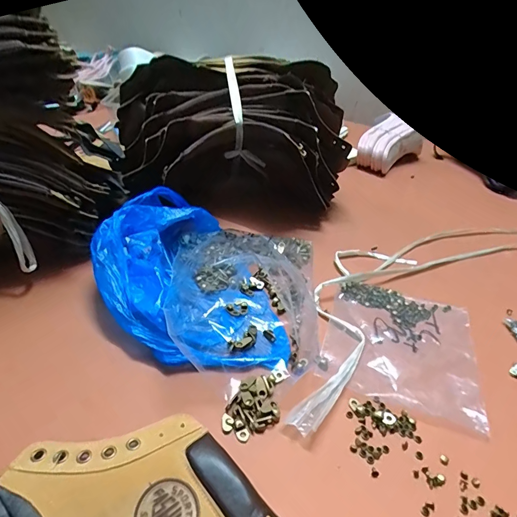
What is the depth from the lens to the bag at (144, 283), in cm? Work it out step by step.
Edges: (161, 186), (161, 363)
True size across the view ≈ 18.2 cm
Apparent size = 363 − 186 = 177 px
Focal length ≈ 380 px
Distance from the camera = focal length × true size / apparent size = 380 × 18.2 / 177 = 39.1 cm
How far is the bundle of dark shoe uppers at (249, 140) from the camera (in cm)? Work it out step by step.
Edges: (117, 125), (351, 145)
True size across the view ≈ 32.8 cm
Apparent size = √((351 − 117)² + (145 − 125)²) = 235 px
Distance from the camera = focal length × true size / apparent size = 380 × 32.8 / 235 = 53.0 cm
